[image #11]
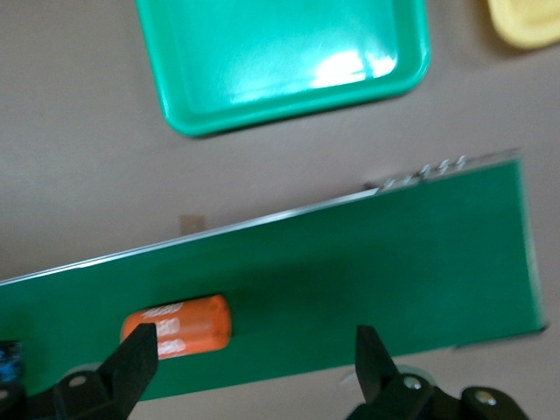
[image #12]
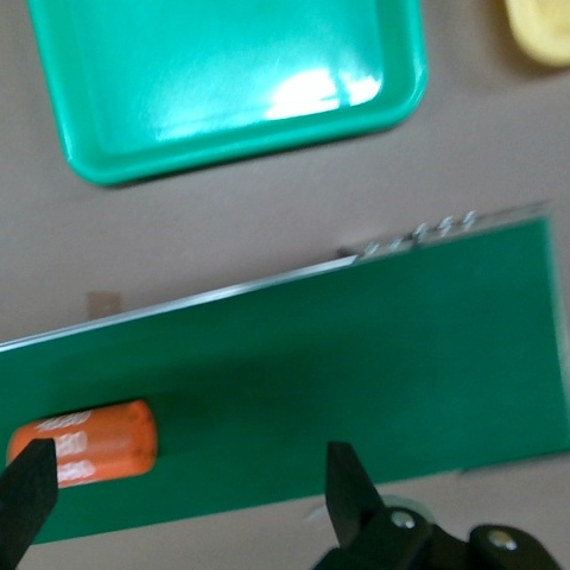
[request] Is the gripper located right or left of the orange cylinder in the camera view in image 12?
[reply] right
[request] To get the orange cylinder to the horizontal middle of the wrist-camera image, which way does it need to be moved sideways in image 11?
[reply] right
